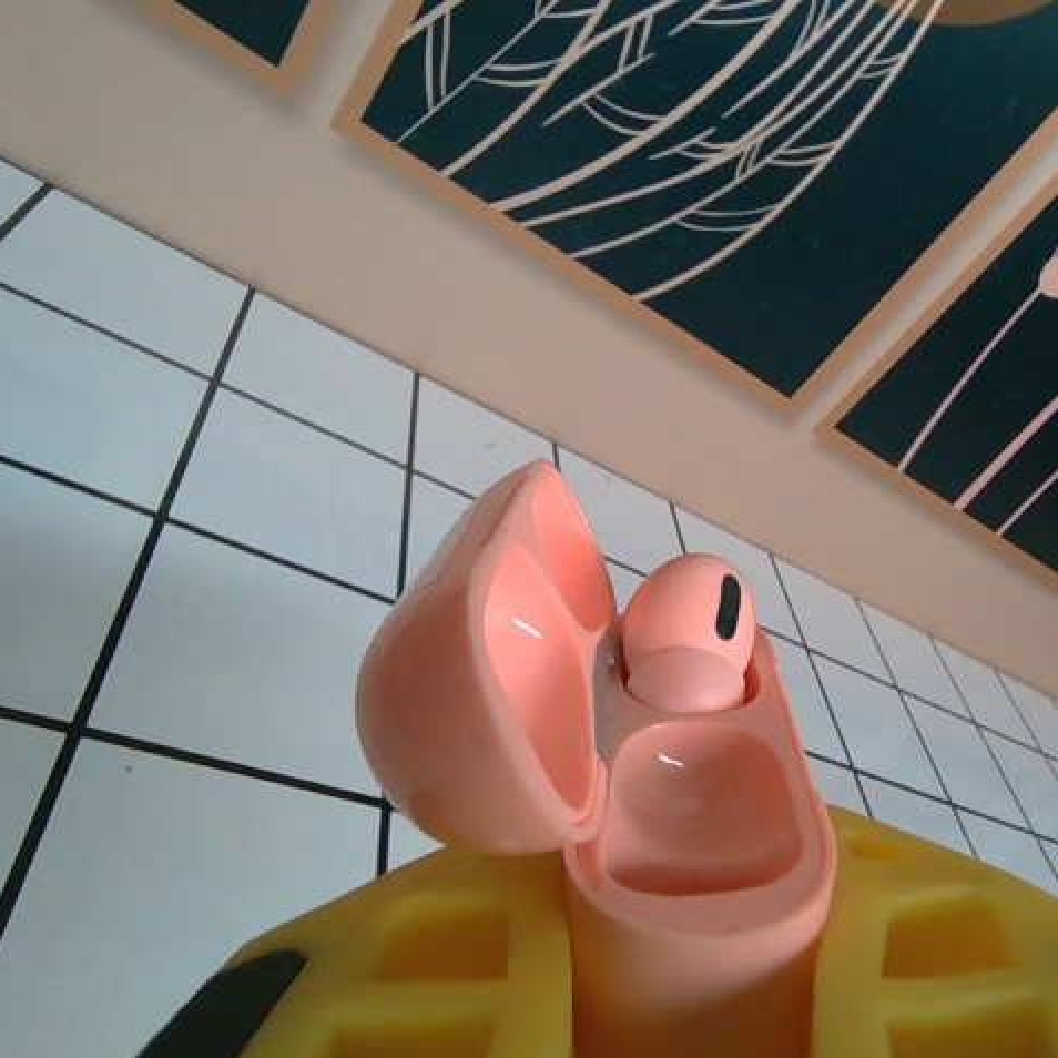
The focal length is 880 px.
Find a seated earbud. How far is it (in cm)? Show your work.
Location: (682, 637)
Opposite edges: (622, 634), (753, 634)
Span in the image = 753 - 622 = 131 px
Actual span ≈ 1.3 cm
Distance = focal length * actual span / span in the image = 880 * 1.3 / 131 = 8.7 cm
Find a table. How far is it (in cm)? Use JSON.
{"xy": [180, 622], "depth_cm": 30.9}
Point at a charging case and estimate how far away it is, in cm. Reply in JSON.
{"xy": [673, 832], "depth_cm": 7.3}
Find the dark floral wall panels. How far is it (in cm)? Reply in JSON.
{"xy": [690, 134], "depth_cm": 47.2}
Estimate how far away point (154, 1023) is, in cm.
22.3
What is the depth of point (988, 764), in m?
0.67
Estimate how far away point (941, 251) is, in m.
0.54
